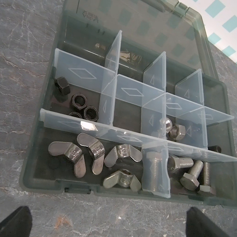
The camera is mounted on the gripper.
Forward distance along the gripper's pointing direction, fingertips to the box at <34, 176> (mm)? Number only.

76

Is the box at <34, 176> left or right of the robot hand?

left

